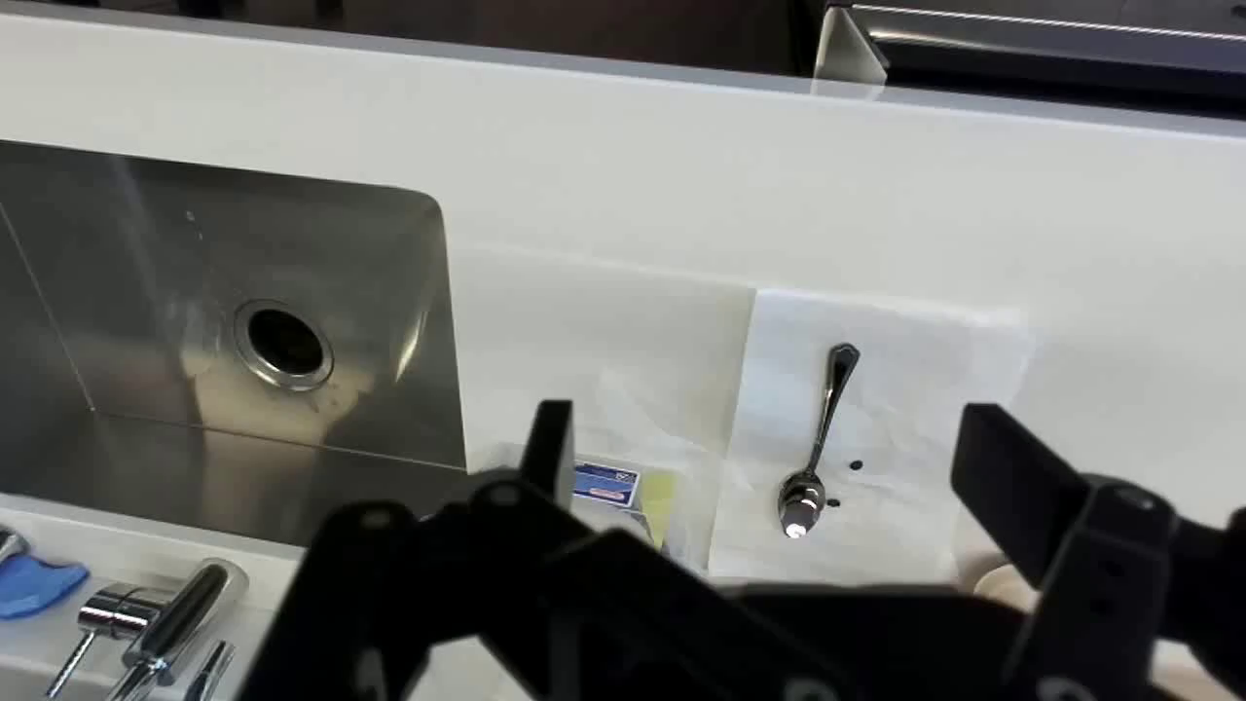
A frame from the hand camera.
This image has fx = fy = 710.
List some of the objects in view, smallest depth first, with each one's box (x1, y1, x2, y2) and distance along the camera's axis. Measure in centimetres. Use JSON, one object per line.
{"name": "white paper towel", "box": [710, 290, 1034, 585], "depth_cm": 52.2}
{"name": "metal spoon", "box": [778, 343, 861, 538], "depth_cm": 54.2}
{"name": "chrome faucet", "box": [46, 558, 249, 701], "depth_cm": 61.0}
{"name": "stainless steel sink", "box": [0, 142, 464, 543], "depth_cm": 61.4}
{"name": "blue sponge", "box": [0, 555, 89, 619], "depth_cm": 68.5}

